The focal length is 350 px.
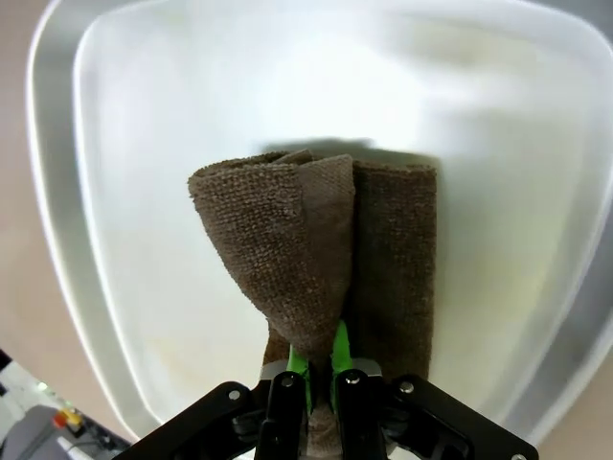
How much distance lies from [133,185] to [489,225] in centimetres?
17.0

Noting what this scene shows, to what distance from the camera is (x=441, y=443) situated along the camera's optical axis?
79 mm

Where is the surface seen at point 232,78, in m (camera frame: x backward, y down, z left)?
(-0.131, -0.065, 0.030)

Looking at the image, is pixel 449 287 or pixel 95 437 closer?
pixel 449 287

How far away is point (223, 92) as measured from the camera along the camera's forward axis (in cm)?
13.5

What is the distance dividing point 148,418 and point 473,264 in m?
0.293

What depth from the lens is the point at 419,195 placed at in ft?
0.361

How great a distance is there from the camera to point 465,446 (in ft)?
0.231

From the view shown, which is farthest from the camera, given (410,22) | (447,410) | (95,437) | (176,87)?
(95,437)

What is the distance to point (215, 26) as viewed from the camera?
0.123 m

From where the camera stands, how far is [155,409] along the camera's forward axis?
0.264m

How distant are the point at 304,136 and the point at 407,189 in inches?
1.86

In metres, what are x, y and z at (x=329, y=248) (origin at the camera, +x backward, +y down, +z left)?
(-0.111, 0.004, -0.007)

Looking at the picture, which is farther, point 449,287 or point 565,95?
point 449,287

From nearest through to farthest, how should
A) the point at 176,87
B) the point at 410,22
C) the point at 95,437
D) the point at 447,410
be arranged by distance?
the point at 447,410
the point at 410,22
the point at 176,87
the point at 95,437

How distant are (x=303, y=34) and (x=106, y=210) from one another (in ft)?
0.478

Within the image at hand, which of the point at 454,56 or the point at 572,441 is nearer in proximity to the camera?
the point at 454,56

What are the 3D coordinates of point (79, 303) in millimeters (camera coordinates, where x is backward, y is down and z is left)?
(-200, 45, 154)

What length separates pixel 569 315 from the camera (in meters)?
0.122

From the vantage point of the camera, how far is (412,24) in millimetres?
102

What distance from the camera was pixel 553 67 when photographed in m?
0.091

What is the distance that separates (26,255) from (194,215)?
0.745 feet

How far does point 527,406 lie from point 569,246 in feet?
0.312
